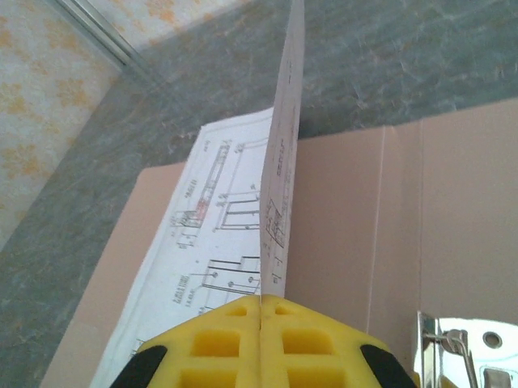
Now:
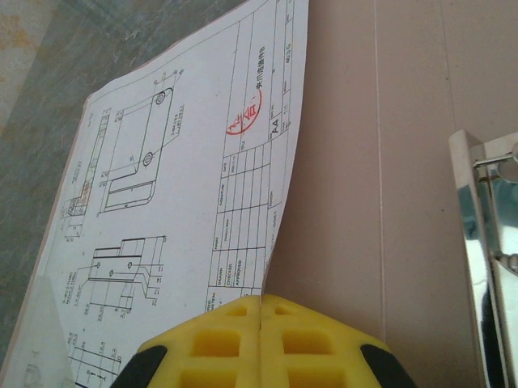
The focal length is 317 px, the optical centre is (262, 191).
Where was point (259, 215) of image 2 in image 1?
hidden
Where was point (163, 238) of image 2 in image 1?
hidden
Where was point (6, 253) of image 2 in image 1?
[42, 304]
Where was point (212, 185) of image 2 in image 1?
hidden
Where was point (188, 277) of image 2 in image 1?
hidden
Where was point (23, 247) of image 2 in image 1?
[62, 304]
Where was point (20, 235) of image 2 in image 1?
[59, 291]
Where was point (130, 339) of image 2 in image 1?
out of view
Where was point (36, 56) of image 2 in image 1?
[91, 117]
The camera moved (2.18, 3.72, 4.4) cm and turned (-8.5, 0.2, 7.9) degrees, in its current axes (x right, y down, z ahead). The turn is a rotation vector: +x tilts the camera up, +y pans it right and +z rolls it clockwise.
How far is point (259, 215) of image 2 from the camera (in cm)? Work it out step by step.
Same point in image 1: hidden, so can't triangulate
Estimated depth ~ 11.6 cm
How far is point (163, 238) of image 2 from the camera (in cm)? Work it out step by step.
Same point in image 1: hidden, so can't triangulate
Estimated depth ~ 14.5 cm
